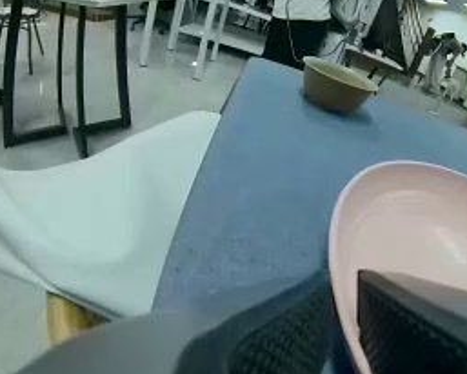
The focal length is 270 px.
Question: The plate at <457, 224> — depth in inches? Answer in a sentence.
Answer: The distance between the lens and the plate at <457, 224> is 7.0 inches.

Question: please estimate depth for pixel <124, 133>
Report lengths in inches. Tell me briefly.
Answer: The range from the camera to pixel <124, 133> is 60.9 inches.

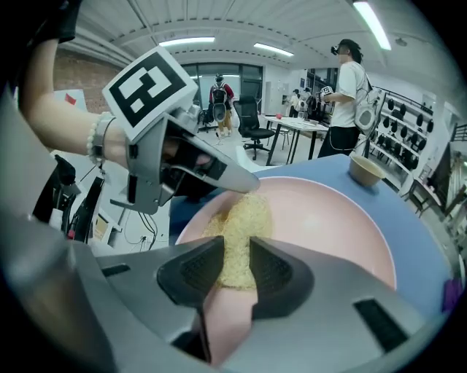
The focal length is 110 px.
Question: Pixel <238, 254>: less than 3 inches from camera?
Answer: no

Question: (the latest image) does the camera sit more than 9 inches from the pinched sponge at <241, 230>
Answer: no

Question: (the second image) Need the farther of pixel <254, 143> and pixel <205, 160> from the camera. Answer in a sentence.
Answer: Given pixel <254, 143> and pixel <205, 160>, the farther one from the lens is pixel <254, 143>.

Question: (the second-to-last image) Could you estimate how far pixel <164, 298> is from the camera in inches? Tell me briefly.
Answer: The scene depth at pixel <164, 298> is 5.3 inches.

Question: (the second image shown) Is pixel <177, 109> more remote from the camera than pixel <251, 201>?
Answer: no

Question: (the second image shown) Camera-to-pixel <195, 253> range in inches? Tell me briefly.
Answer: The scene depth at pixel <195, 253> is 2.6 inches.

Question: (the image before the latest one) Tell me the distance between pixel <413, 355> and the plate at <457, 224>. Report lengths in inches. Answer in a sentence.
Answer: Going straight from pixel <413, 355> to the plate at <457, 224> covers 6.7 inches.

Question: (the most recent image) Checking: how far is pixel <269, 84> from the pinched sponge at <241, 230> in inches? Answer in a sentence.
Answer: The estimated distance from the pinched sponge at <241, 230> to pixel <269, 84> is 200.3 inches.

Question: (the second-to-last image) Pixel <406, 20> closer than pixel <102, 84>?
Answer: no

